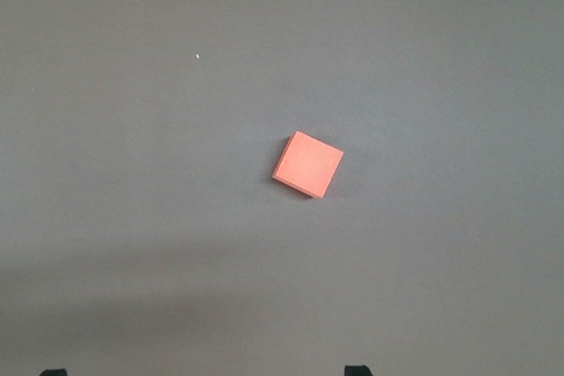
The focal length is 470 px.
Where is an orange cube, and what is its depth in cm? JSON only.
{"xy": [309, 165], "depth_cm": 55.2}
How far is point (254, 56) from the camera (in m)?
0.605
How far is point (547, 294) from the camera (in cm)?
61.2
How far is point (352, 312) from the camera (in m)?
0.616
